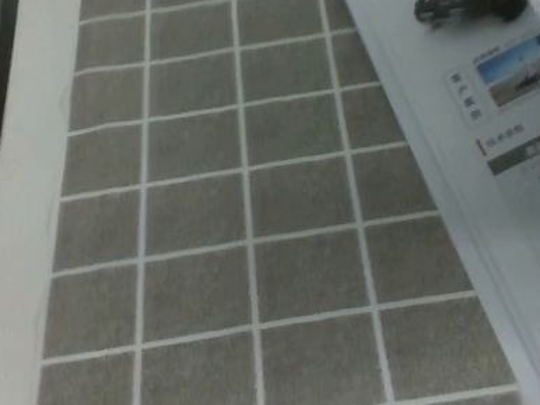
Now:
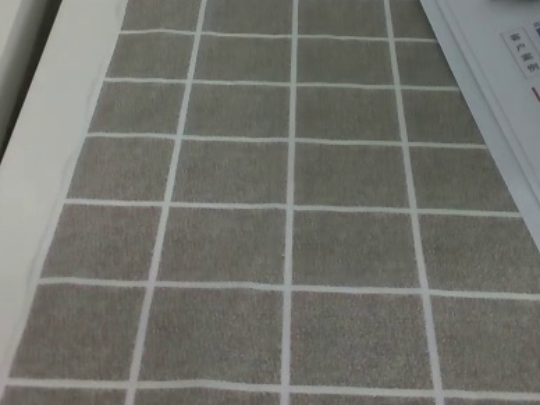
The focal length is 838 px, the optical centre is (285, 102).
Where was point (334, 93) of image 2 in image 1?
[286, 174]
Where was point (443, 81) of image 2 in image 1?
[390, 135]
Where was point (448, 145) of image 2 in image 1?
[401, 222]
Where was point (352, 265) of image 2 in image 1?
[321, 387]
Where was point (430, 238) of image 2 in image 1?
[392, 339]
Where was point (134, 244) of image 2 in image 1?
[115, 396]
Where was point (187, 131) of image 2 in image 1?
[148, 251]
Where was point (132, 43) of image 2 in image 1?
[82, 147]
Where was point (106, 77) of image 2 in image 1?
[62, 196]
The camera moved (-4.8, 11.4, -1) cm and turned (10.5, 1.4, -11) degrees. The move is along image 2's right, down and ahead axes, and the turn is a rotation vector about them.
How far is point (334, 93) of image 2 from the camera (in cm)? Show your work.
In image 1: (286, 174)
Lens distortion: small
With the camera's turn undone = (286, 174) rotated by (-10.5, -1.4, 11) degrees = (236, 329)
Disparity in y = 329 − 93 = 236 px
Pixels from centre = 329 − 102 = 227 px
Depth = (focal length × move down − pixels from centre × move ahead) / disparity = (838 × 11.4 − 227 × (-1)) / 236 = (9553.2 − (-227)) / 236 = 9780.2 / 236 = 41.4 cm
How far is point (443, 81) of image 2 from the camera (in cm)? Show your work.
In image 1: (390, 135)
Lens distortion: small
With the camera's turn undone = (390, 135) rotated by (-10.5, -1.4, 11) degrees = (348, 309)
Disparity in y = 309 − 81 = 228 px
Pixels from centre = 309 − 102 = 207 px
Depth = (focal length × move down − pixels from centre × move ahead) / disparity = (838 × 11.4 − 207 × (-1)) / 228 = (9553.2 − (-207)) / 228 = 9760.2 / 228 = 42.8 cm
